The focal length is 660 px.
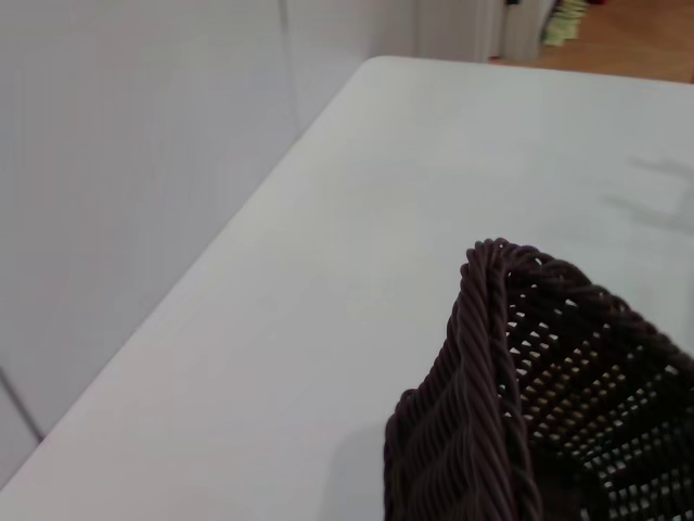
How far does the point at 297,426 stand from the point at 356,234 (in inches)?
7.91

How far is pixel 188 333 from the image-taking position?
518 millimetres

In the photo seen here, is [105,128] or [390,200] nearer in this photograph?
[105,128]

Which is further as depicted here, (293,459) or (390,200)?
(390,200)

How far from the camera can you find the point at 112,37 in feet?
1.407

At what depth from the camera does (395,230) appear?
1.926 ft

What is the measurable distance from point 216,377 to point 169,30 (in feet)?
0.828

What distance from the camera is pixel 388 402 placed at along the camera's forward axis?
44.9 centimetres

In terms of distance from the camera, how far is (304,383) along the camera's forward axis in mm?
470

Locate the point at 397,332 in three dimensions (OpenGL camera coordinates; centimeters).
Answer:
(4.3, -5.2, -49.7)

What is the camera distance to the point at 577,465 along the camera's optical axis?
1.268 ft

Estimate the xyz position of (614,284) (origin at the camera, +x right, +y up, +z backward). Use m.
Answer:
(0.211, -0.017, -0.512)

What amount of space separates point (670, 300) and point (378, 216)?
246 millimetres

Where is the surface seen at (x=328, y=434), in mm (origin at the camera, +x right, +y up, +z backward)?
(-8, -113, -436)

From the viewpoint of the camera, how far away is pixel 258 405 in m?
0.460

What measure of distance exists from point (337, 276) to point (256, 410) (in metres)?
0.142

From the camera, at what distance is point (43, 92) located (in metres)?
0.391

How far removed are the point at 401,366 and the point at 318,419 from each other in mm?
72

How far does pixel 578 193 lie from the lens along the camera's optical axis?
600 mm

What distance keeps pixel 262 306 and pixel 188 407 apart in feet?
0.342
